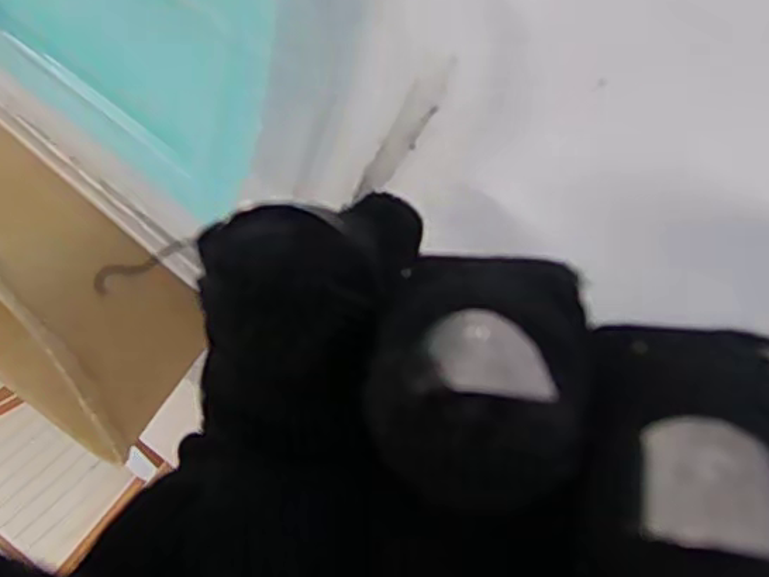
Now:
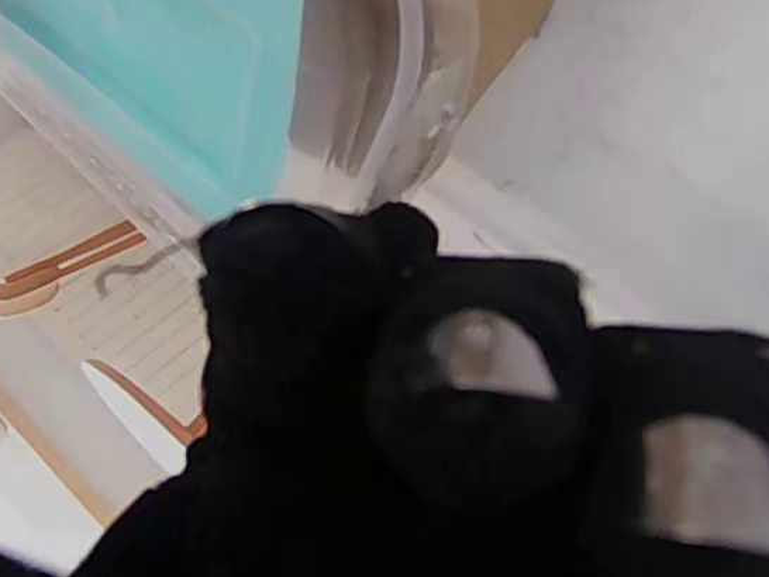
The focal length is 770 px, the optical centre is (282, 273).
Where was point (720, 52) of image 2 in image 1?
hidden
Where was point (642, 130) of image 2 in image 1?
hidden
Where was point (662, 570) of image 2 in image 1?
on the gripper
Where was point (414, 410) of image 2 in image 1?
on the gripper
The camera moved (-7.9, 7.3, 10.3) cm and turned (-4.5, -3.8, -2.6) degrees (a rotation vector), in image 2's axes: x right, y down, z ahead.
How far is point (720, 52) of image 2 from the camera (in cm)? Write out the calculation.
Same point in image 1: hidden, so can't triangulate
Depth ≈ 17.2 cm
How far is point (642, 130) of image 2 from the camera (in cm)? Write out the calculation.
Same point in image 1: hidden, so can't triangulate
Depth ≈ 20.0 cm
